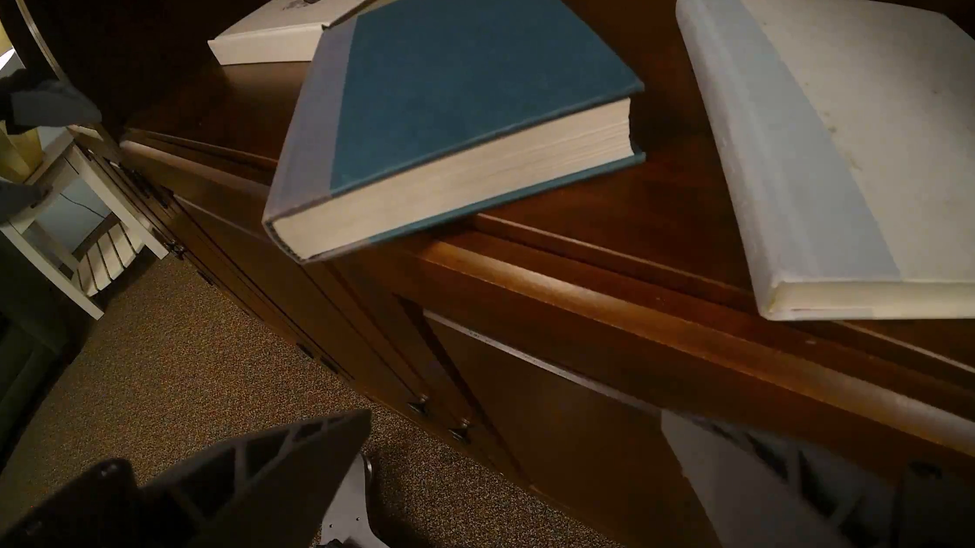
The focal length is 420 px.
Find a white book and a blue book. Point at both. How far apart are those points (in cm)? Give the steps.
White book: at (284, 29), depth ≈ 35.0 cm
Blue book: at (459, 99), depth ≈ 18.1 cm
Gap across the image ≈ 24.8 cm
Depth gap = 35.0 - 18.1 = 16.9 cm
Straight-line distance = √(gap across the image² + depth gap²) = √(24.8² + 16.9²) = 30.0 cm
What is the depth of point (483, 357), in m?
0.27
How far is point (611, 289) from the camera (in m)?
0.16
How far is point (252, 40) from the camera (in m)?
0.38
